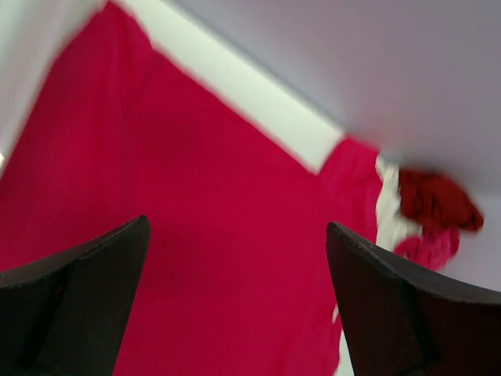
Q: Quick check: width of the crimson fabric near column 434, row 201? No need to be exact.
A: approx. 12 cm
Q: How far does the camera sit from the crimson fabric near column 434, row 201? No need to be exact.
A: approx. 67 cm
